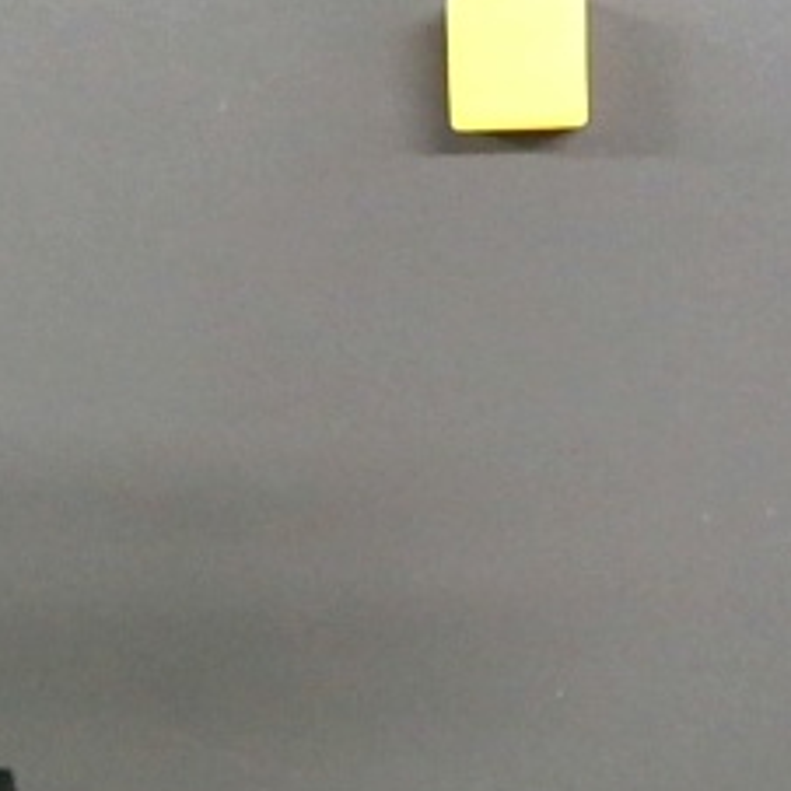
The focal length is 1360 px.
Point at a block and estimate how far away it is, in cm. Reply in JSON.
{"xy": [519, 61], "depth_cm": 49.1}
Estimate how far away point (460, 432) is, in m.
0.564
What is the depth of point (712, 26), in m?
0.534
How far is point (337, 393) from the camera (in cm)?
56.4
